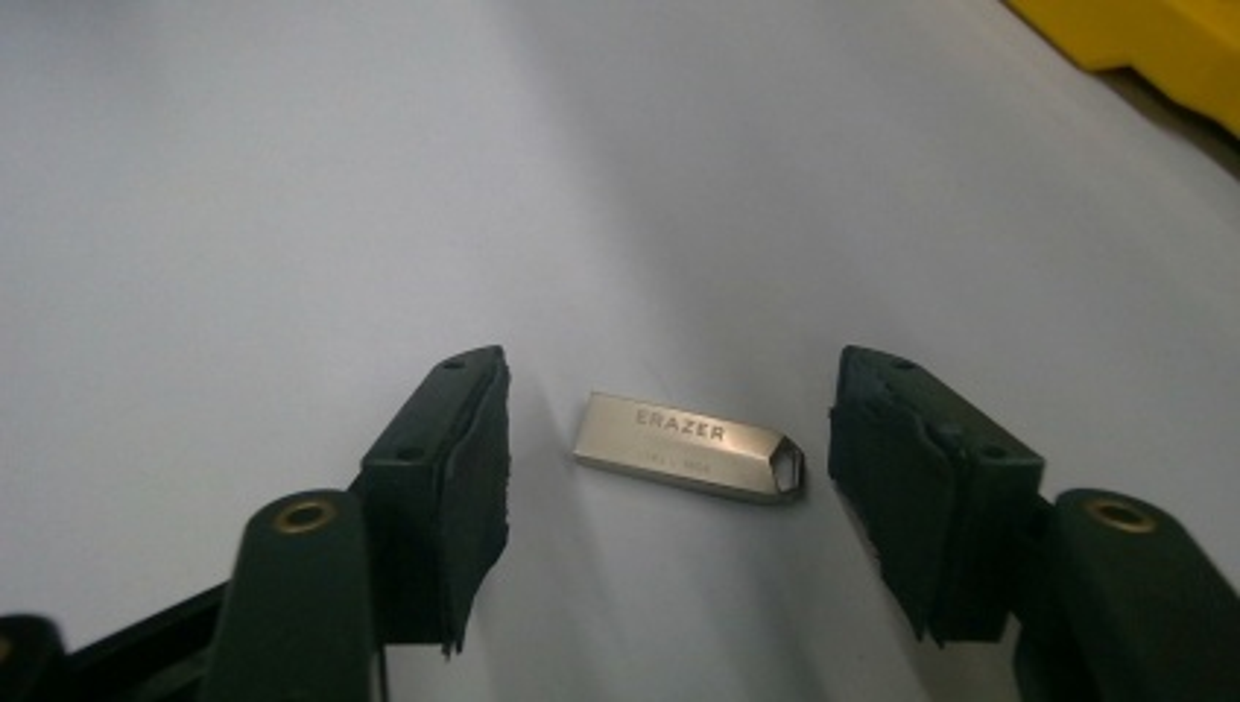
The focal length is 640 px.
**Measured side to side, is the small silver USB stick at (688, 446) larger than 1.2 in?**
no

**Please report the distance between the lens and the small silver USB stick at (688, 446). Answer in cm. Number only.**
11.0

